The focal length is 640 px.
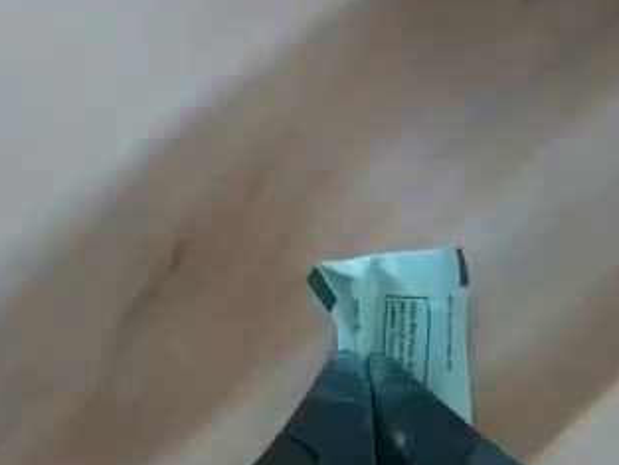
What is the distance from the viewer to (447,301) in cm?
11.0

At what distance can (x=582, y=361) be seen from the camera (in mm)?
118

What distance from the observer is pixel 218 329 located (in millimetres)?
107

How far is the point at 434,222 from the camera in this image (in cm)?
11.5

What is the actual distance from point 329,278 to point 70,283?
42 mm

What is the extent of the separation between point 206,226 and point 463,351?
4.9cm

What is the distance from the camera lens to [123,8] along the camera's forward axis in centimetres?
10.9

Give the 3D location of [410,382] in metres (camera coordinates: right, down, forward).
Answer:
(0.015, 0.023, 0.094)

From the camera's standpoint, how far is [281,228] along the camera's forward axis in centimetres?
11.0

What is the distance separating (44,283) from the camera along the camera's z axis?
103 mm

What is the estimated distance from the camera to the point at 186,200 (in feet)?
0.353

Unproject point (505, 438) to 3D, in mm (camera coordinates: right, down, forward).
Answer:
(36, 38, 114)

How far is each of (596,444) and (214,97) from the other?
9.4 centimetres

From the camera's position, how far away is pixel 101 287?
10.4cm

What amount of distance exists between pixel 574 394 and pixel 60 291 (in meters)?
0.093

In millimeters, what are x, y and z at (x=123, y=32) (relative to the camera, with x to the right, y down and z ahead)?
(-31, -33, 108)

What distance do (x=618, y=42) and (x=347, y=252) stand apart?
0.067 meters
